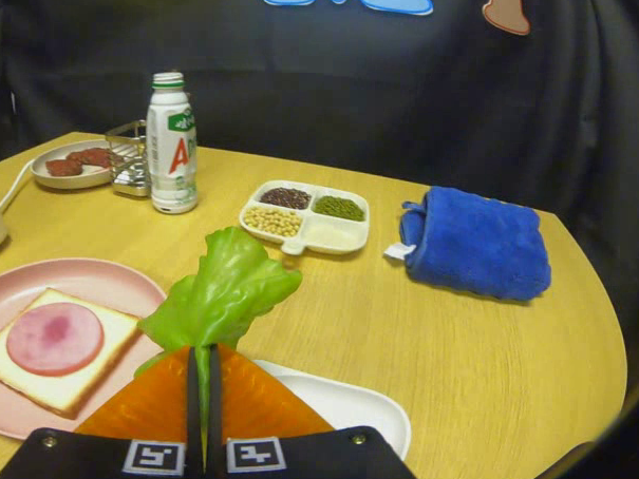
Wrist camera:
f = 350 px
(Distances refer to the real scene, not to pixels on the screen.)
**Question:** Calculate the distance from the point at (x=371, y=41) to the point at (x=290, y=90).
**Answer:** I get 21.3 cm.

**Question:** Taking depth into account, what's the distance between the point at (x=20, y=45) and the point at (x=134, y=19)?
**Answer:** 49.1 cm or so.

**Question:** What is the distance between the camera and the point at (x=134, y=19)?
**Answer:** 59.1 cm or so.

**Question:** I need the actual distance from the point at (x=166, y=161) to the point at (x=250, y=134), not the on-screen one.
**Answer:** Straight line: 38.1 cm.

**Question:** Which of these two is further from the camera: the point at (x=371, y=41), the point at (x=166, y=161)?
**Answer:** Looks like the point at (x=371, y=41).

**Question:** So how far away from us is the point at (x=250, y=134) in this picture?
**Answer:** Somewhere near 72.7 cm.

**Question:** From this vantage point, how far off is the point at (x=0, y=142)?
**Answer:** The point at (x=0, y=142) sits about 73.0 cm away.

